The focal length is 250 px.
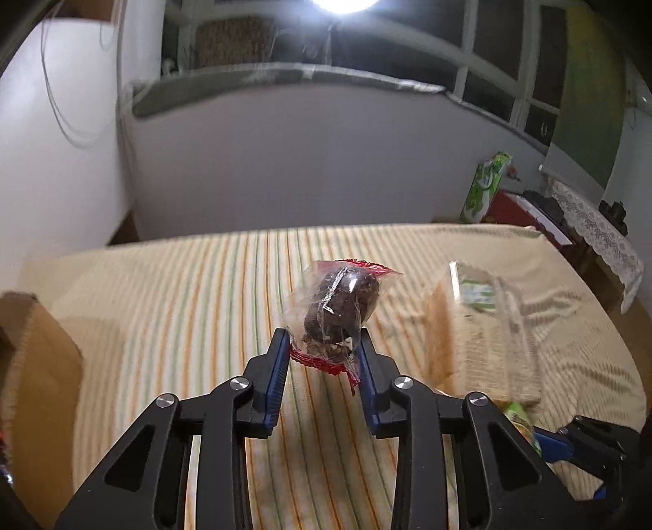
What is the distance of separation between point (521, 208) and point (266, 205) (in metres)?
0.783

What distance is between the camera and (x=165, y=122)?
17.05 inches

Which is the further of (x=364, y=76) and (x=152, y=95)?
(x=364, y=76)

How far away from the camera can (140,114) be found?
39.3 cm

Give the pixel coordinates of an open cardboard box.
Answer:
(37, 366)

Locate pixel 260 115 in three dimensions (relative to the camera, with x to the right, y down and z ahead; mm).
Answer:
(-139, -364, 494)

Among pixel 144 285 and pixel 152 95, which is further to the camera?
pixel 152 95

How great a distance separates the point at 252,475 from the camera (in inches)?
3.67

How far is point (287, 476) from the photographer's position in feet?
0.312

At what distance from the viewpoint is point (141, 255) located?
20.0 centimetres

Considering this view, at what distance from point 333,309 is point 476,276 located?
0.125 metres

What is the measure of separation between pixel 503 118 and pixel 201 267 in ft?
7.232

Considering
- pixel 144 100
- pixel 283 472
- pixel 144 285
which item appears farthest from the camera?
pixel 144 100

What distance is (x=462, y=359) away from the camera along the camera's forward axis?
0.374ft

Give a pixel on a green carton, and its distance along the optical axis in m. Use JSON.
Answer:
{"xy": [485, 184], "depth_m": 0.705}

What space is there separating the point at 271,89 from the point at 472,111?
0.611m

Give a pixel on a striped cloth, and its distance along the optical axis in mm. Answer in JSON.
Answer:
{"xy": [183, 294], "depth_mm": 175}

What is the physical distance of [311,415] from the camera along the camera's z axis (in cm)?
12.3

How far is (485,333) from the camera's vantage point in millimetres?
124

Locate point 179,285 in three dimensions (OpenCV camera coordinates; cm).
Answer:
(-11.4, 1.2, 18.0)
